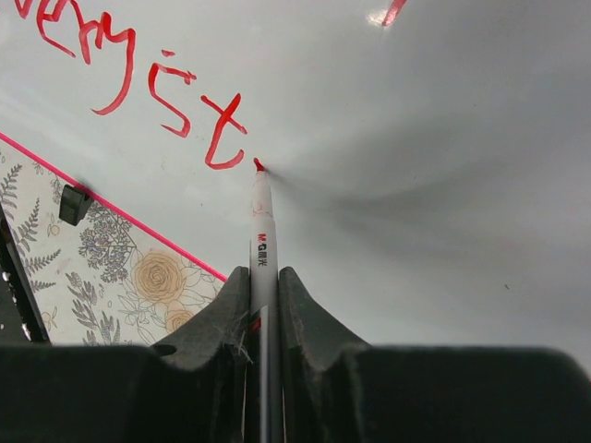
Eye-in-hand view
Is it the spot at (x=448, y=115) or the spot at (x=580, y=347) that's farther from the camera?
spot at (x=580, y=347)
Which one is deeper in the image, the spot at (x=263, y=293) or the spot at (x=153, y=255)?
spot at (x=153, y=255)
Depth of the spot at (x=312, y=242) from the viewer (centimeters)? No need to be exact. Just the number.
20
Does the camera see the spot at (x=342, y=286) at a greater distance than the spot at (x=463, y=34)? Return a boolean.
True
